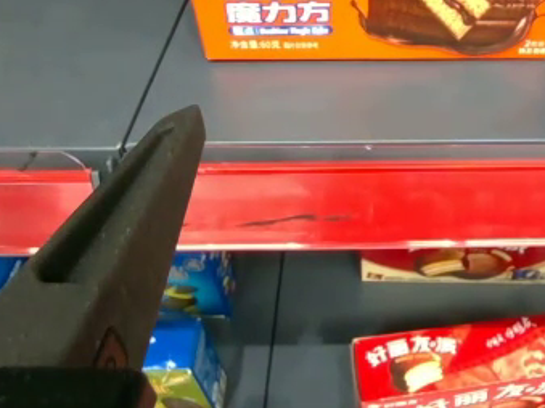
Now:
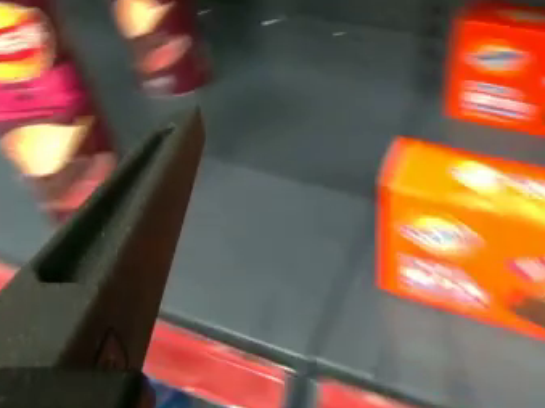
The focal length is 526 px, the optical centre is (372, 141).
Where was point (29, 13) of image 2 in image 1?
out of view
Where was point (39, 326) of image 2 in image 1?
on the gripper
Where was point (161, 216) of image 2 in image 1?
on the gripper
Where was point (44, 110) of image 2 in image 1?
out of view
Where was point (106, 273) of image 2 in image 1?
on the gripper
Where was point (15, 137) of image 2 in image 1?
out of view
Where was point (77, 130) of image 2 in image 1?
out of view
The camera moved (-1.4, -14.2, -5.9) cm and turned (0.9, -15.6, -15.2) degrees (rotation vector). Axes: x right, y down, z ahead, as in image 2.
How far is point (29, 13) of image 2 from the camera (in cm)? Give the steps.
Same point in image 1: out of view, so can't triangulate
Depth ~ 31.5 cm
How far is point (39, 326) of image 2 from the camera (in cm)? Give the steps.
Same point in image 1: it moves with the camera, so can't triangulate
Depth ~ 6.7 cm
